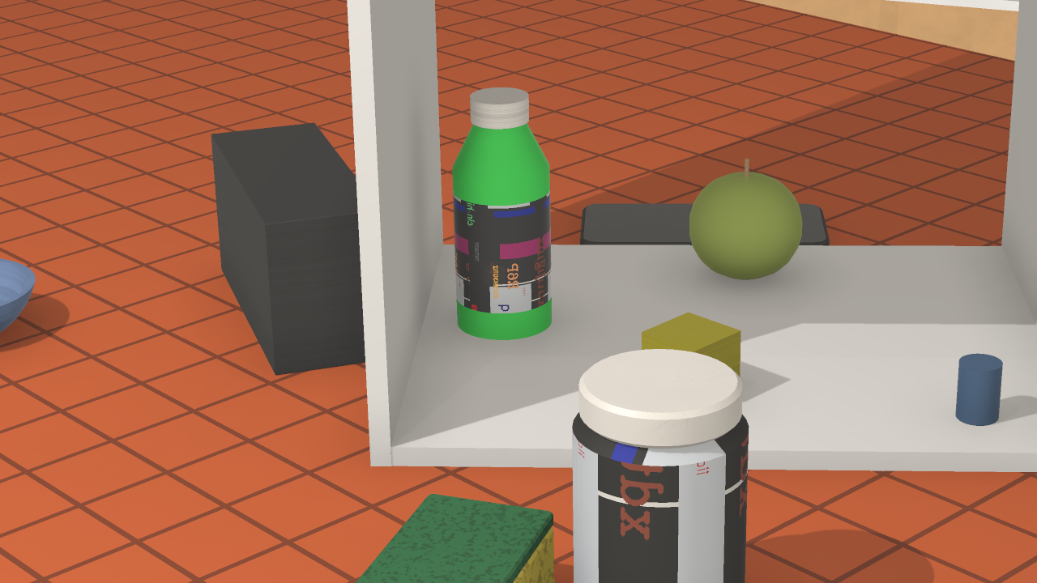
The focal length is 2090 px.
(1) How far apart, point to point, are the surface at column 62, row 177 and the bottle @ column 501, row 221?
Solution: 16.9 in
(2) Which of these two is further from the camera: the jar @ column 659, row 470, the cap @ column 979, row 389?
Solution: The cap
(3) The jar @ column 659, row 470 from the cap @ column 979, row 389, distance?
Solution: 9.8 in
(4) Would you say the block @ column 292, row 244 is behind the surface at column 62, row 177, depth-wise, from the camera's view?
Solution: No
